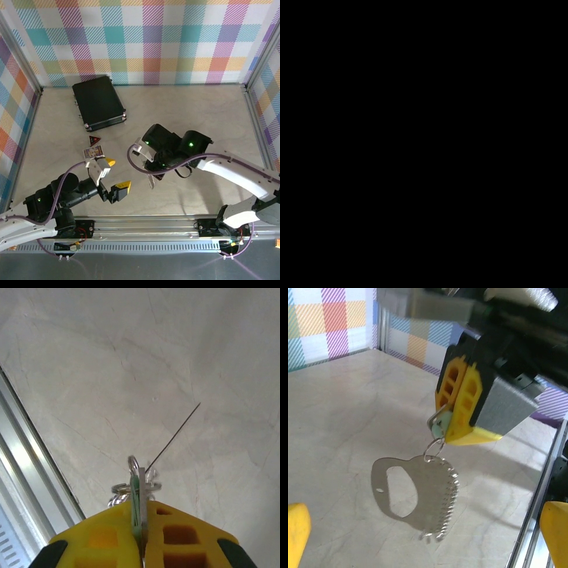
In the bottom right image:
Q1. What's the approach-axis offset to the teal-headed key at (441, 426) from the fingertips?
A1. Along the tool axis, the teal-headed key at (441, 426) sits beyond the tool tip by 81 mm.

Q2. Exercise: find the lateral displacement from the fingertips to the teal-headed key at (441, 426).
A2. Measured sideways from the fingers, the position of the teal-headed key at (441, 426) is 13 mm to the right.

